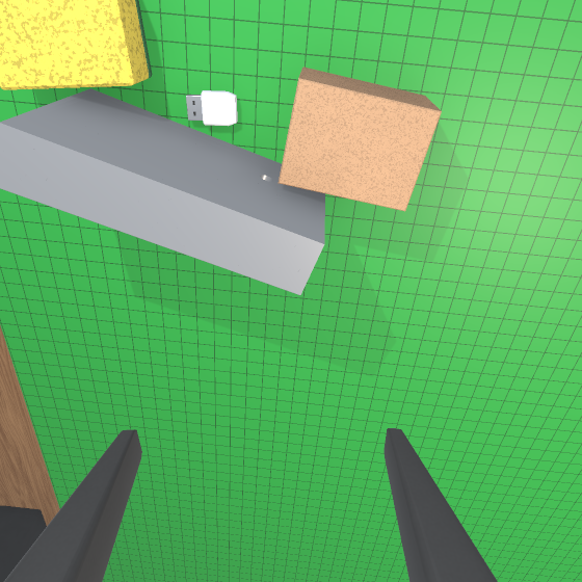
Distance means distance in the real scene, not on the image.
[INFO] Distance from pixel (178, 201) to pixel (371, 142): 5.0 in
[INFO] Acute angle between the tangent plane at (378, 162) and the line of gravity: 90°
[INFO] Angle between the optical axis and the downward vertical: 32°
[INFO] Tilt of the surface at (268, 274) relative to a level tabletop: 0°
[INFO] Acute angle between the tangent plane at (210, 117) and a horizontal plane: 2°
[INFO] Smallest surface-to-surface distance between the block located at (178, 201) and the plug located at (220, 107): 0.3 in
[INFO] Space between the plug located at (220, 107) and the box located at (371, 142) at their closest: 1.6 in
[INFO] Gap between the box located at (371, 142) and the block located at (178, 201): 0.2 in
